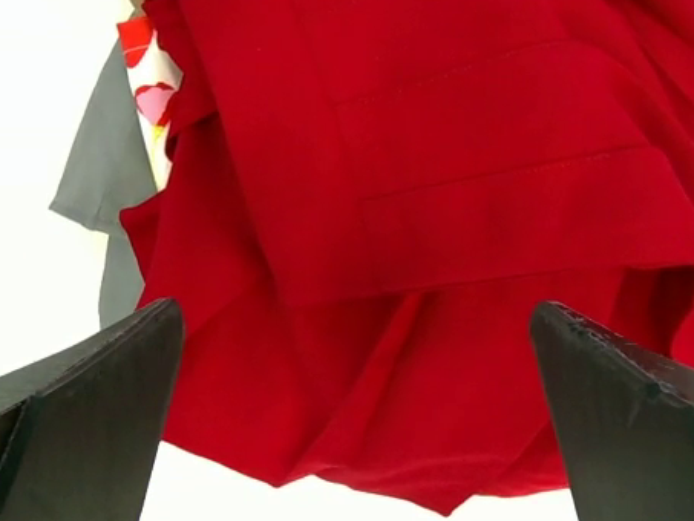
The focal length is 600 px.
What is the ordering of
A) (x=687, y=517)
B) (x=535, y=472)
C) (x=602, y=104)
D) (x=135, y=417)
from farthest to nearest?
1. (x=535, y=472)
2. (x=602, y=104)
3. (x=135, y=417)
4. (x=687, y=517)

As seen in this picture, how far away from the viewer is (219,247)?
0.266 meters

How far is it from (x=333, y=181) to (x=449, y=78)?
59mm

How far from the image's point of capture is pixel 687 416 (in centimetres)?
8.0

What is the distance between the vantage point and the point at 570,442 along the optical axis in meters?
0.125

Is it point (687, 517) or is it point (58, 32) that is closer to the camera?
point (687, 517)

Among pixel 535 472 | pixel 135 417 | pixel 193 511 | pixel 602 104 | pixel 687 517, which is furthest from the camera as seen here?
pixel 193 511

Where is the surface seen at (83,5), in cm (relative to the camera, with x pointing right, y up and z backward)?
(-17.4, 16.8, -39.2)

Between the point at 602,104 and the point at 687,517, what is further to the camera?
the point at 602,104

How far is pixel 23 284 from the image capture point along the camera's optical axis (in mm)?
367

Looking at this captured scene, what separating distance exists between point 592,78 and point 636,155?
0.033m

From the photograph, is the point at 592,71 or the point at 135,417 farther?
the point at 592,71

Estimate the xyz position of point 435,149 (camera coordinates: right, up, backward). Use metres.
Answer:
(0.033, 0.042, -0.221)

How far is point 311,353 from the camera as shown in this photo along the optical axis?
0.281 meters

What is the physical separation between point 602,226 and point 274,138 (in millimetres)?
129

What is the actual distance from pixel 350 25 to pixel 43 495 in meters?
0.196

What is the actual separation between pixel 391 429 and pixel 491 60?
17.3 centimetres

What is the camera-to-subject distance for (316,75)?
23.2 centimetres

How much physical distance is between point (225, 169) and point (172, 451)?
194 millimetres

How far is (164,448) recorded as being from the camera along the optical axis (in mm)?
370

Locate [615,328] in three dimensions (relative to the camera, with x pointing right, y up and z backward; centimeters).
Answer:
(12.2, -3.1, -26.7)

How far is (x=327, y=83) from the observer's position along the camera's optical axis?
0.231 meters

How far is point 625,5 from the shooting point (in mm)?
257
